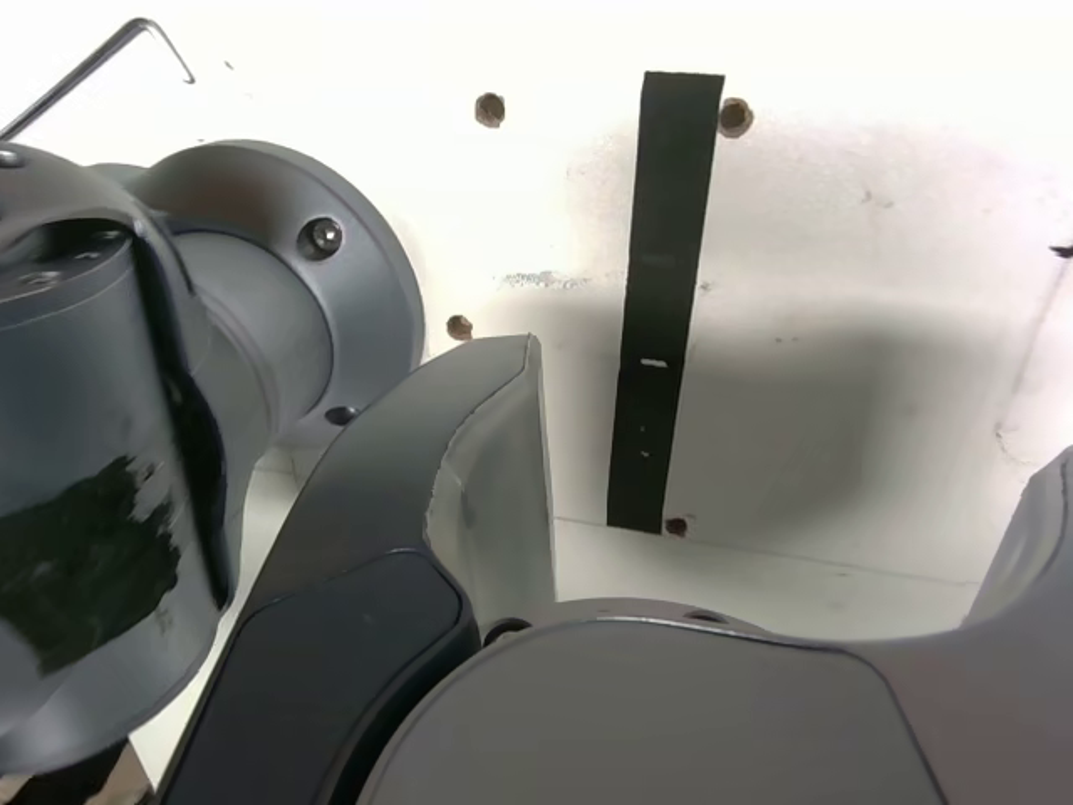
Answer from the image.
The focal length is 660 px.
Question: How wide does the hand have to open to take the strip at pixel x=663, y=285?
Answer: About 2.0 centimetres.

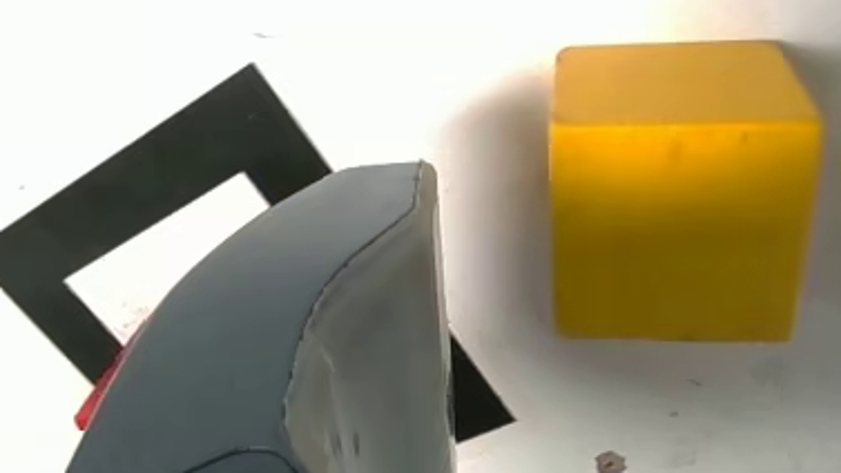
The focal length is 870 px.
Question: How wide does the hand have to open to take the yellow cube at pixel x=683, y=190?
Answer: About 4.0 centimetres.

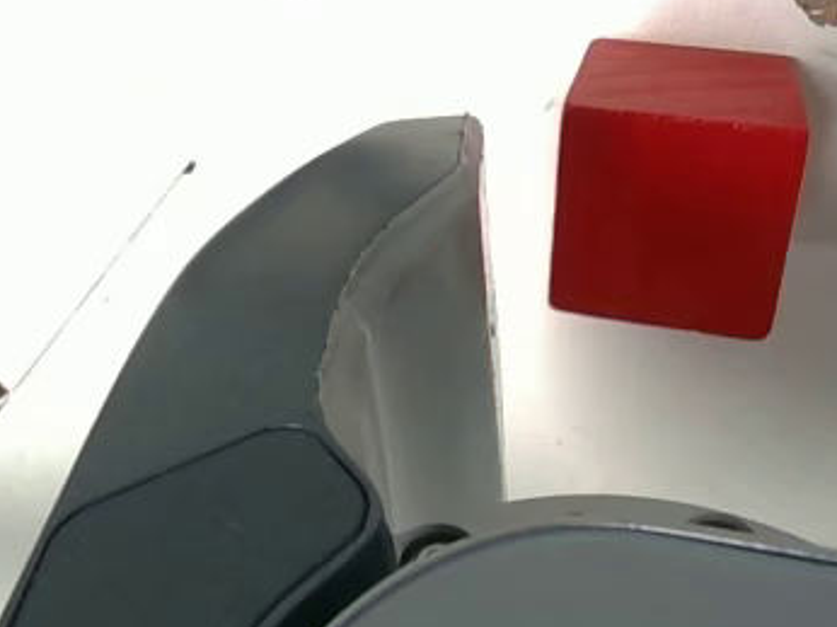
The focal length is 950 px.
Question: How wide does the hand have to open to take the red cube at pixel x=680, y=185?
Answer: About 3.9 centimetres.

